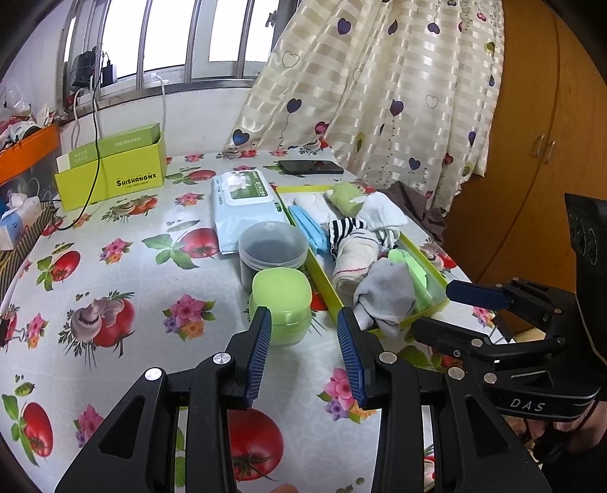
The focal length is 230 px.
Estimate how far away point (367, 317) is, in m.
0.192
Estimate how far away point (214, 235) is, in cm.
32.0
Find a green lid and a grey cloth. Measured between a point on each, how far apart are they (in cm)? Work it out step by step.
Green lid: pixel (283, 290), depth ≈ 18.5 cm
Grey cloth: pixel (384, 298), depth ≈ 19.0 cm
Gap in the image plane ≈ 8.6 cm
Depth gap = 19.0 − 18.5 = 0.5 cm
Straight-line distance = √(gap in the image plane² + depth gap²) = √(8.6² + 0.5²) = 8.6 cm
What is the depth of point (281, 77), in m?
0.488
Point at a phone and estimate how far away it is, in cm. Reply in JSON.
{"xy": [298, 167], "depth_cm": 55.2}
